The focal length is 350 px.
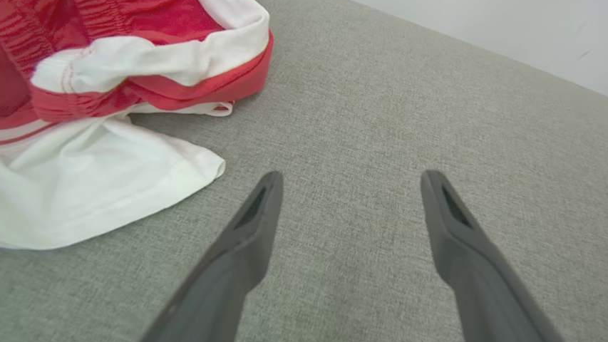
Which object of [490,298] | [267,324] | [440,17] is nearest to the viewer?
[490,298]

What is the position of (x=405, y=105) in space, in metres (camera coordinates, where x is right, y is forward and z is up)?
(0.071, 0.238, 0.046)

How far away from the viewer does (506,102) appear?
10.54 inches

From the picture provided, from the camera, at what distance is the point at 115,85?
0.146 metres

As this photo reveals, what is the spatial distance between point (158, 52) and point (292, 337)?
0.415 feet

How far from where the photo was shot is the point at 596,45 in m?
0.479

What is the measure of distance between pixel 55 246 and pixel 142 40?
0.086m

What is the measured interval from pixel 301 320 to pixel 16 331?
0.103 m

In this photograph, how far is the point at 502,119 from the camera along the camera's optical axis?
0.816ft

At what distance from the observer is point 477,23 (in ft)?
1.678

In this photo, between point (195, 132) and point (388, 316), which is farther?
point (195, 132)

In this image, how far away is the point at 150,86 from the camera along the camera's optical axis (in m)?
0.156

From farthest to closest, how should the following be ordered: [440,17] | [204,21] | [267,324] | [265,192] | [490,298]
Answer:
[440,17] > [204,21] > [267,324] > [265,192] > [490,298]

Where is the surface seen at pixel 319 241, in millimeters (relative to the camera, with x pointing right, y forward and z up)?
(7, 166, -33)

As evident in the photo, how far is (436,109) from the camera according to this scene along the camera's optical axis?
0.791 feet

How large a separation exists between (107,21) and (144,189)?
0.283ft

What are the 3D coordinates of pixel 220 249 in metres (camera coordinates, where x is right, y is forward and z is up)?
(-0.018, 0.080, -0.017)

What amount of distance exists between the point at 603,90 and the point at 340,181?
0.600 meters

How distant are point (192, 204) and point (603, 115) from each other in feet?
1.204

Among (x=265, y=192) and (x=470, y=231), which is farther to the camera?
(x=265, y=192)

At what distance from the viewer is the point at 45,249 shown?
141mm

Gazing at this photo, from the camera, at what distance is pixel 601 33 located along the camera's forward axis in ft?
1.529

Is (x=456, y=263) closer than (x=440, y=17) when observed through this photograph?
Yes
